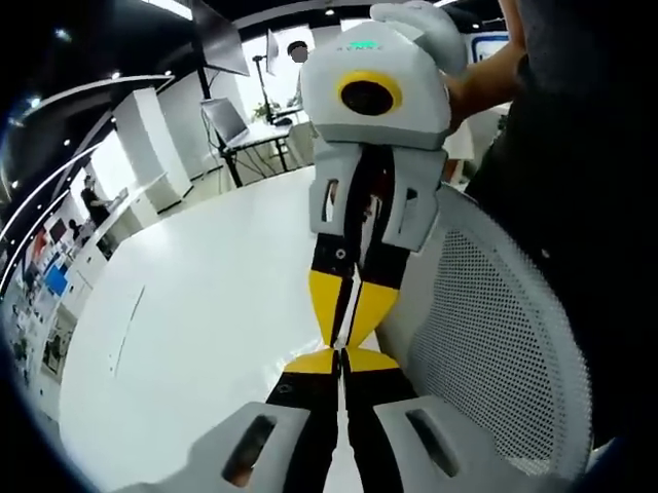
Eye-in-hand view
Query: Give the 3D distance separating the white table located at (195, 308) and the spot at pixel (409, 161). Use cm. Return JSON.
Result: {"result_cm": 42.9}
Query: am i right that the white table located at (195, 308) is further from camera than the spot at pixel (209, 97)
Return JSON.
Result: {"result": false}
Query: Please tell me the depth of the spot at pixel (162, 225) as seen from the camera. Use cm. Return JSON.
Result: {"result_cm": 73.1}
Query: Find the difference in distance from the camera, the spot at pixel (443, 376) versus the spot at pixel (409, 161). Use cm. Return JSON.
Result: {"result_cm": 8.4}
Query: Is the distance from the camera to the spot at pixel (287, 271) greater than the distance to the spot at pixel (376, 66)? Return JSON.
Result: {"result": true}
Query: how far the spot at pixel (376, 66) from the spot at pixel (287, 271)
Use cm. Return JSON.
Result: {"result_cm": 35.4}
Query: Where along the depth axis is the spot at pixel (199, 265), counting from the camera (cm)? Return JSON.
Result: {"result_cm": 45.2}
